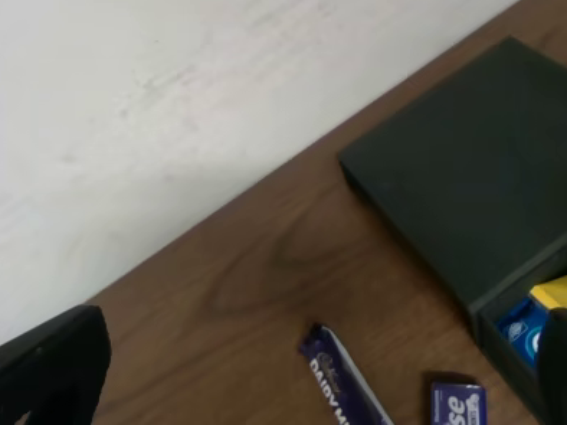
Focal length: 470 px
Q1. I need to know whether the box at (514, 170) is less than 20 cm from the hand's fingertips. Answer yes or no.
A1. no

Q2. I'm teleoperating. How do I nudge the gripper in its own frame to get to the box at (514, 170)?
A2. right 15.0 cm; down 8.8 cm; forward 25.0 cm

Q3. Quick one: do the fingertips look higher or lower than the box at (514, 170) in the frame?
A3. lower

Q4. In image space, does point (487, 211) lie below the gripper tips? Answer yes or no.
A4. no

